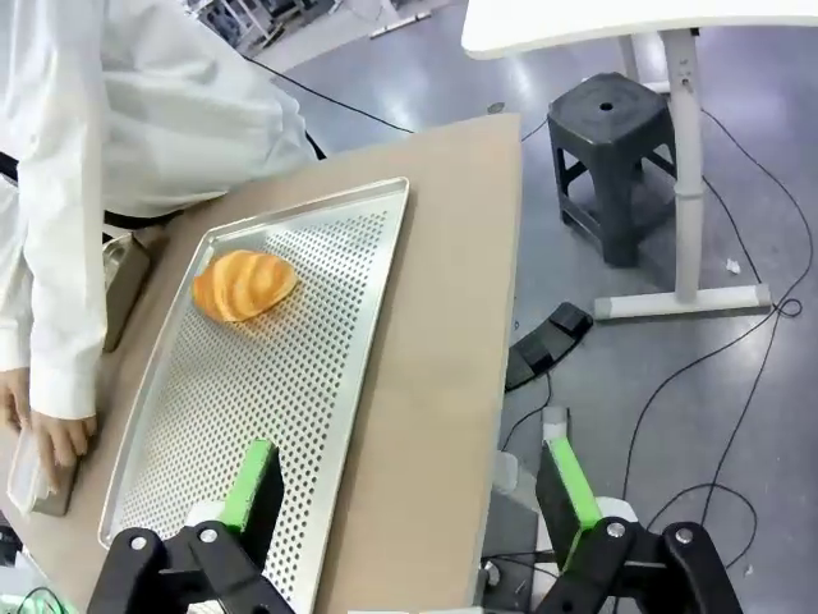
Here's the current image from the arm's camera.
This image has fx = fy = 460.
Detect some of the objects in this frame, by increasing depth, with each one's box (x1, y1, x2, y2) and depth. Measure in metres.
- perforated metal tray: [100, 179, 409, 614], 0.376 m
- golden bread roll: [193, 251, 298, 322], 0.411 m
- white table: [463, 0, 818, 319], 0.532 m
- black plastic stool: [548, 73, 676, 266], 0.986 m

